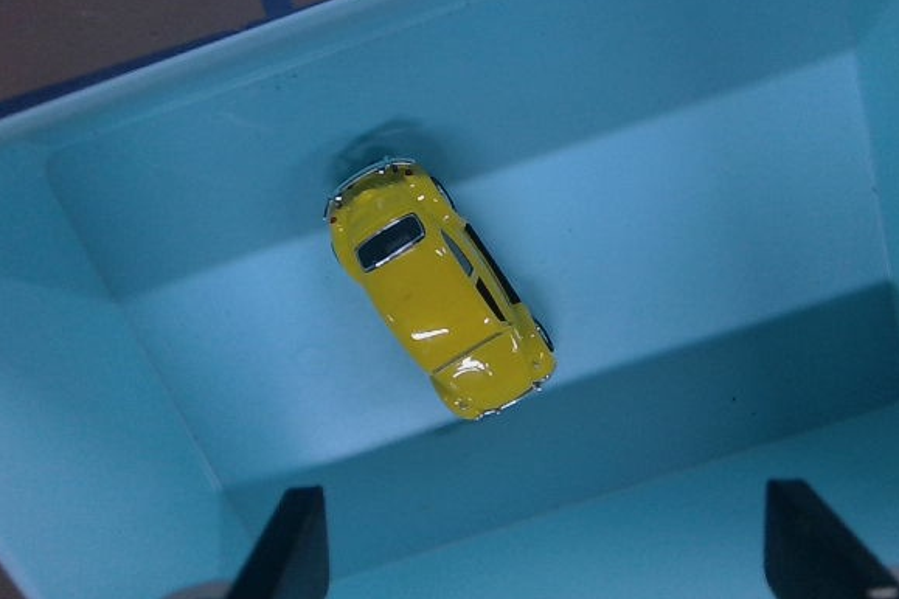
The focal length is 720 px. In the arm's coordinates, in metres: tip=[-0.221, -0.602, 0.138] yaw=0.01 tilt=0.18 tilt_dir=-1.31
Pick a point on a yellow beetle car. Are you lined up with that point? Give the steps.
Yellow beetle car: at (438, 289)
Spot straight below the gripper: (510, 337)
Gap right in the image ~ -0.025 m
Gap up in the image ~ 0.019 m
Image right, in the arm's axes = (cos(yaw), sin(yaw)) = (cos(0.01), sin(0.01)) = (1.000, 0.010)
Image up, in the arm's axes = (-sin(yaw), cos(yaw)) = (-0.010, 1.000)
Move = gap right * image right + gap up * image up = -0.025 * (1.000, 0.010) + 0.019 * (-0.010, 1.000) = (-0.025, 0.019) m
Target = tip + move = (-0.221, -0.602) + (-0.025, 0.019) = (-0.246, -0.583) m
Length of the move = sqrt((-0.025)**2 + 0.019**2) = 0.031 m
Lined up (within 0.02 m)? 0.031 >= 0.02, so no
